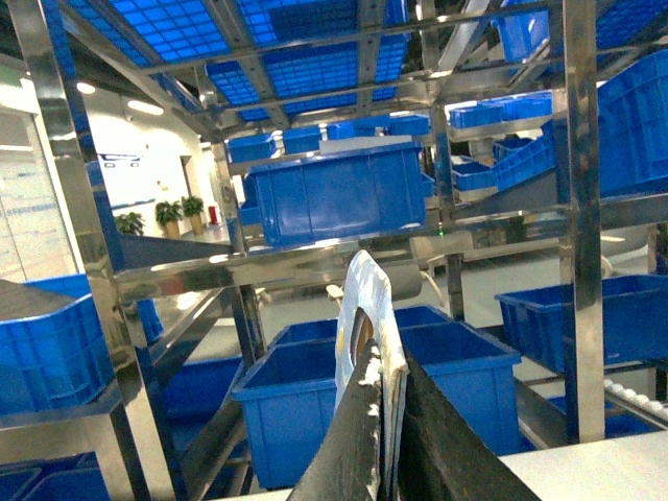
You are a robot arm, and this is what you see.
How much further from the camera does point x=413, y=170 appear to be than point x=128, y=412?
233 millimeters
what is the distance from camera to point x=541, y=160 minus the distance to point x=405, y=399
888 millimeters
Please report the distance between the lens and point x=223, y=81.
934 millimeters
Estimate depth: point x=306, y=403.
679 millimeters
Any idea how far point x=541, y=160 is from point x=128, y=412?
955 millimeters
